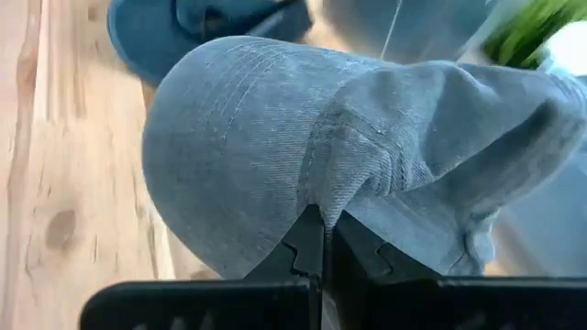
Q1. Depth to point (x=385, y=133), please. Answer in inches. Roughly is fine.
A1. Close to 4in.

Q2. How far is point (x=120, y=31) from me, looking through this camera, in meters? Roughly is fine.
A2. Estimated at 0.30m.

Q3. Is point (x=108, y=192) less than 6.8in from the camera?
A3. No

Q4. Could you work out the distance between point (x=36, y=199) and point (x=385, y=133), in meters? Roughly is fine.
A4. That's roughly 0.25m.

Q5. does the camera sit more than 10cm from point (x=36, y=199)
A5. Yes

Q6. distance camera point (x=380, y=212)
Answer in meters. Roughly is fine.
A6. I'd say 0.12m.

